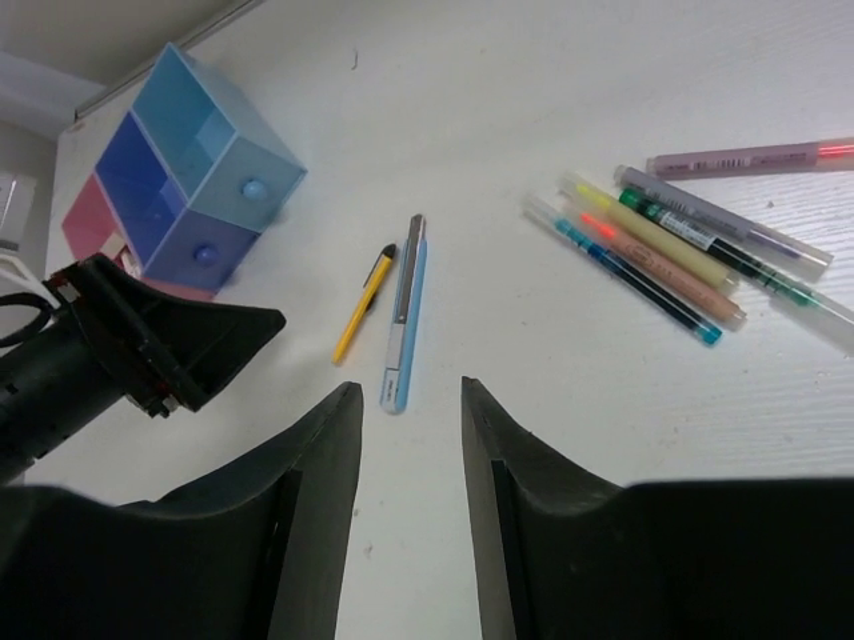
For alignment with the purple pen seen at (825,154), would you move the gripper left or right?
right
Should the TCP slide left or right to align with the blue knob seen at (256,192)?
left
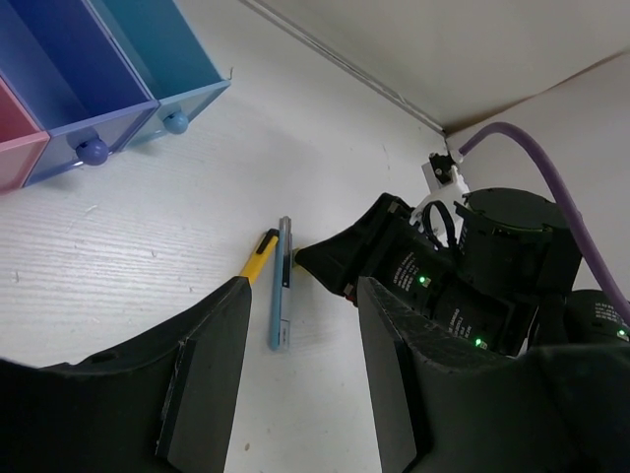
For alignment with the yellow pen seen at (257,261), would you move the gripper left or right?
left
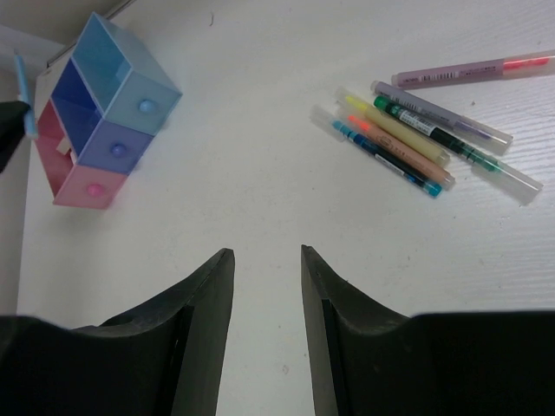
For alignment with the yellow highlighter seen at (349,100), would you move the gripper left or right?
right
